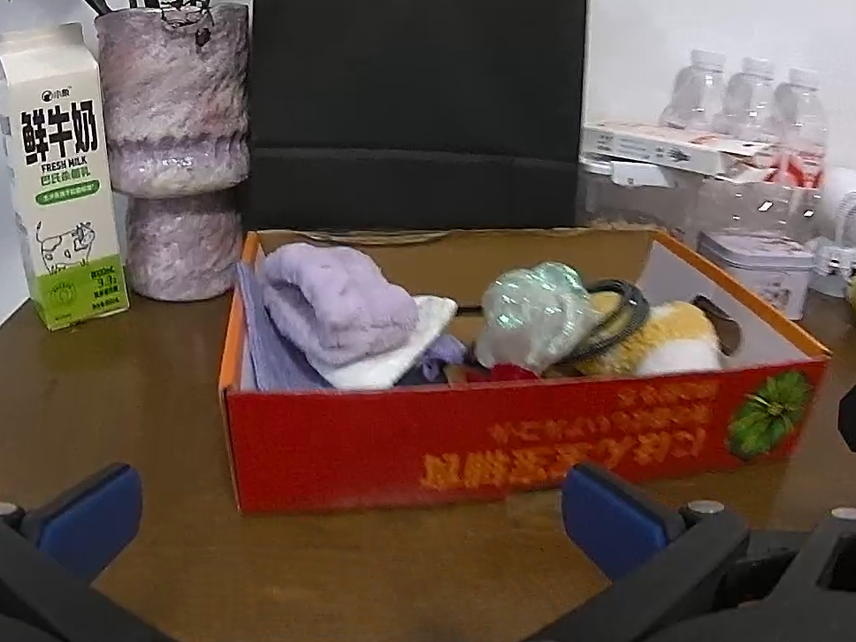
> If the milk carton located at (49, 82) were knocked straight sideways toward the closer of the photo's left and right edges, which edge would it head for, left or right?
Left.
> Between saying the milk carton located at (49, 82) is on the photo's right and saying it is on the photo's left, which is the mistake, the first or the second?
The first.
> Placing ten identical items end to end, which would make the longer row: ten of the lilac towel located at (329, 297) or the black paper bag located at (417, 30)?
The black paper bag.
